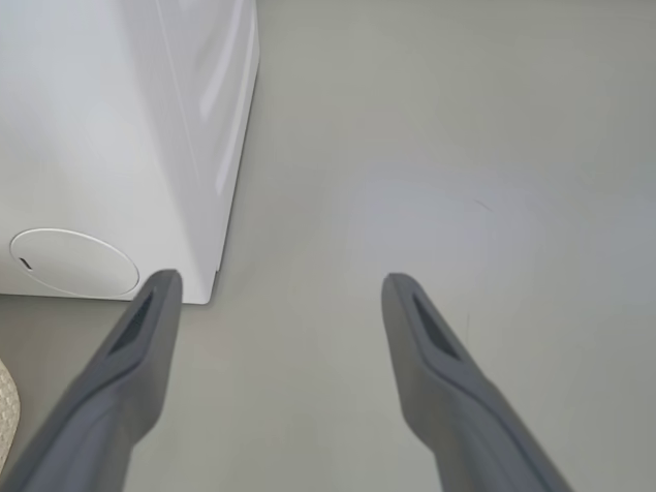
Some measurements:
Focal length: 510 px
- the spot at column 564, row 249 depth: 52.8 centimeters
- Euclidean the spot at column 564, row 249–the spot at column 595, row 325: 8.1 centimeters
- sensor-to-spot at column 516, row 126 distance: 63.1 centimeters
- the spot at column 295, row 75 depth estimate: 68.1 centimeters
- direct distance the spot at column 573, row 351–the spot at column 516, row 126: 28.7 centimeters
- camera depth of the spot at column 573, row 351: 46.5 centimeters
